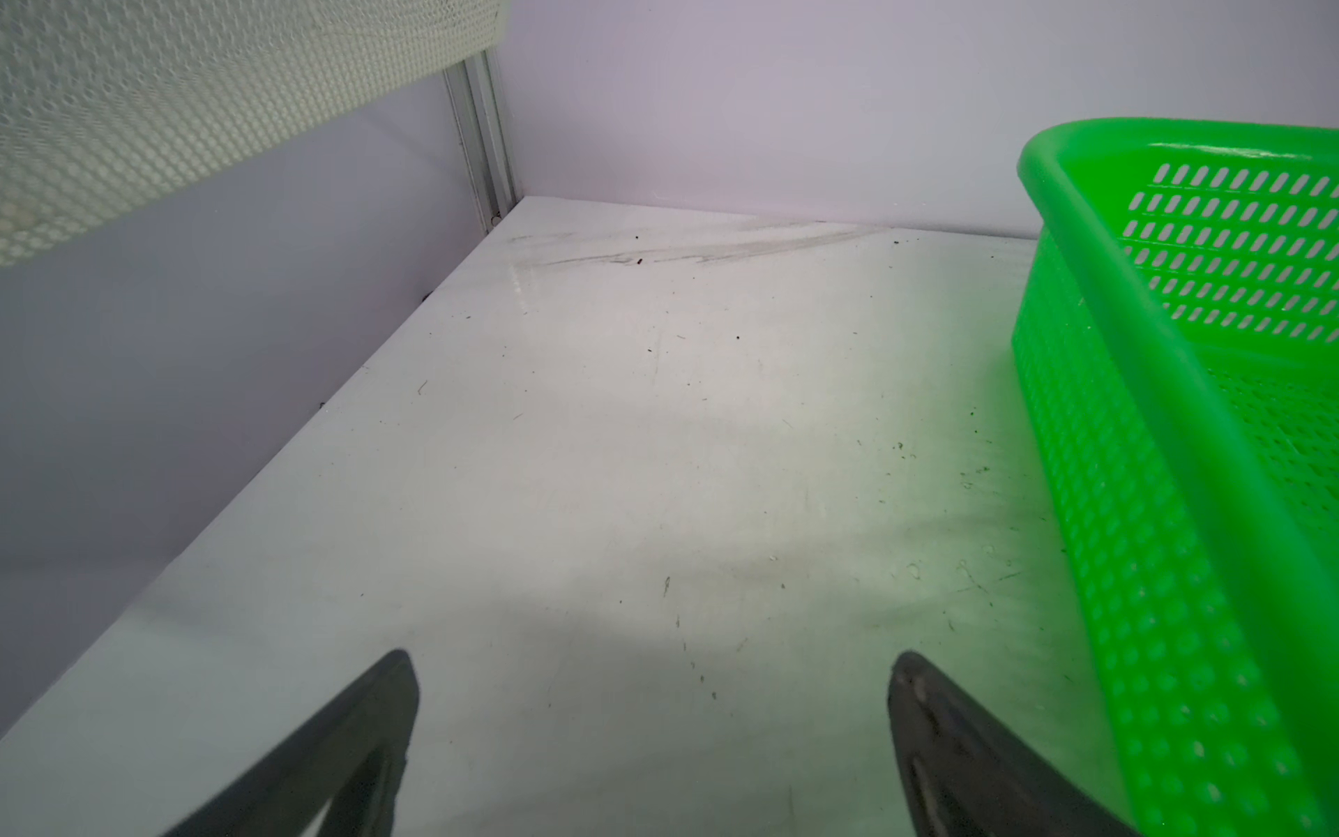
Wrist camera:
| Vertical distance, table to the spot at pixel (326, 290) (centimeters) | 3.0 |
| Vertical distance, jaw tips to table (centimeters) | 7.5 |
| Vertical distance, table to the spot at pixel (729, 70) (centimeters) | 9.0 |
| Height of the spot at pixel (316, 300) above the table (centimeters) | 3.0 |
